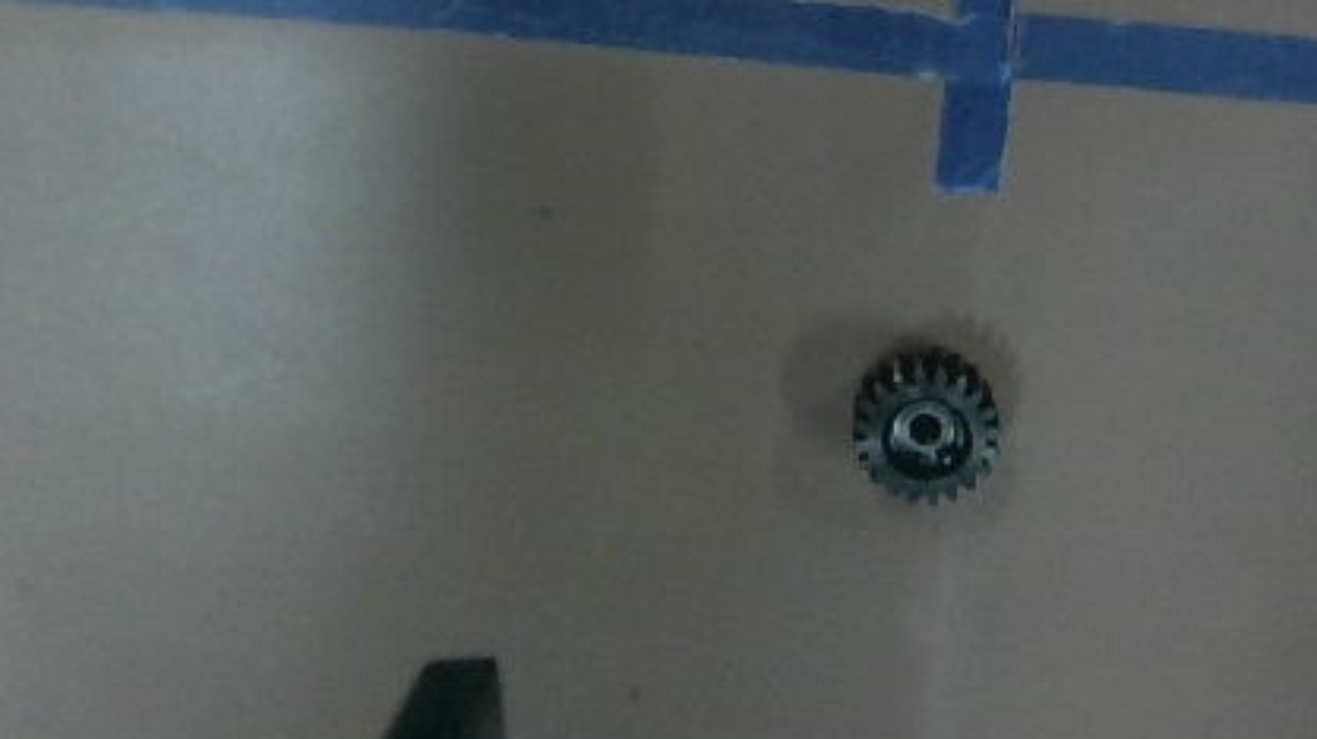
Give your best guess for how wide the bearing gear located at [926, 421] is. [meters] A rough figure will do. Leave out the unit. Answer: 0.02
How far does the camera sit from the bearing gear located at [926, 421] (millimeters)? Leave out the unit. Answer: 222
